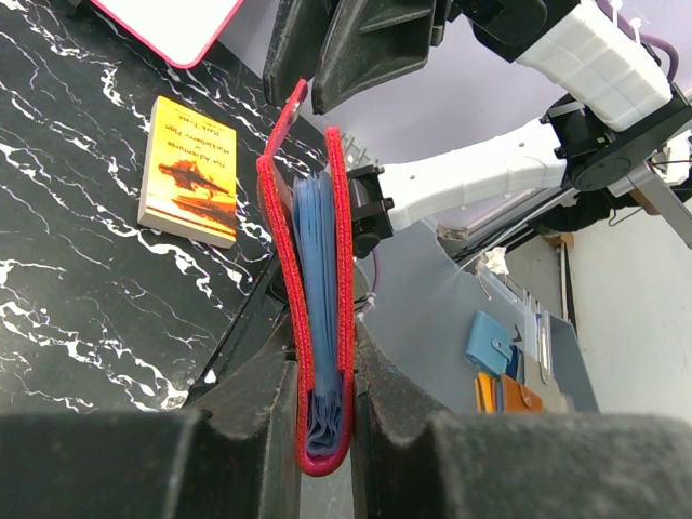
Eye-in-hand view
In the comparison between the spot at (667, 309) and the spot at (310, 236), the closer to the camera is the spot at (310, 236).
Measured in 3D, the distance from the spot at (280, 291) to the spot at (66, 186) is 252 mm.
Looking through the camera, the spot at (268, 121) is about 709 mm away.
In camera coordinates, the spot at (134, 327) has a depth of 432 mm.
